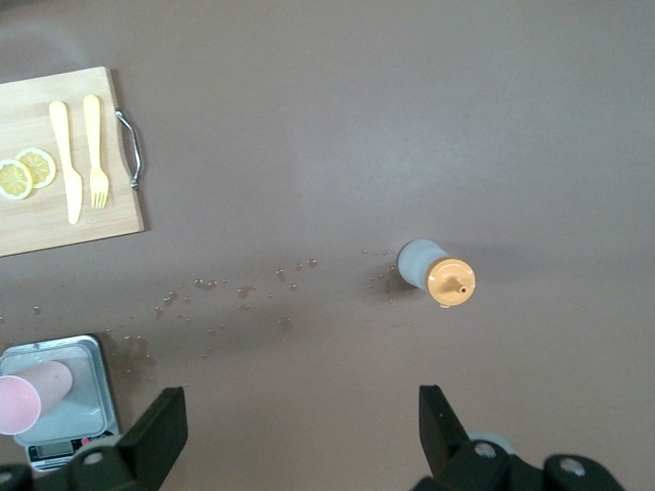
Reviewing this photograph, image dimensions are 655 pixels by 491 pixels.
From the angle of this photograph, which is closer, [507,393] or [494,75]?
[494,75]

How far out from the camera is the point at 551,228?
0.589 metres

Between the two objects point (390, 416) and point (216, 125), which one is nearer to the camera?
point (216, 125)

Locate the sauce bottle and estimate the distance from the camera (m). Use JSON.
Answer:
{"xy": [437, 271], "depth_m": 0.434}

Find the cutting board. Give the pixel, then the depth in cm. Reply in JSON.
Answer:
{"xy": [68, 209], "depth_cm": 57.6}

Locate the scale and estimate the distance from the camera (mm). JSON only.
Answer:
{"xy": [87, 409], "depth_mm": 591}

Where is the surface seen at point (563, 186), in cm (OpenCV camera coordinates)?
(34.5, -9.0, 58.2)

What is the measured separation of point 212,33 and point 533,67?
1.529 ft

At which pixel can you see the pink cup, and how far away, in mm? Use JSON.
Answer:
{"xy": [26, 394], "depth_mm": 493}

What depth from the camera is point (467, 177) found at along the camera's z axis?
583mm

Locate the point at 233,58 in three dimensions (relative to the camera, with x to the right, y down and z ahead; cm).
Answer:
(-14.0, -27.3, 57.1)

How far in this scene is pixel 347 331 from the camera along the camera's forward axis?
0.610 m

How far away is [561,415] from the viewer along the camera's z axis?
0.617m

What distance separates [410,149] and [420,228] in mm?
117

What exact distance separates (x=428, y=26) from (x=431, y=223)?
11.13 inches

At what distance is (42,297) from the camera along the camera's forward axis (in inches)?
24.10

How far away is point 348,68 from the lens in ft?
1.869

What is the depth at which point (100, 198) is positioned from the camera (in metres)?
0.573

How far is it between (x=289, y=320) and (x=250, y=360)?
0.293 ft

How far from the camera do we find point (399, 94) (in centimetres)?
57.2
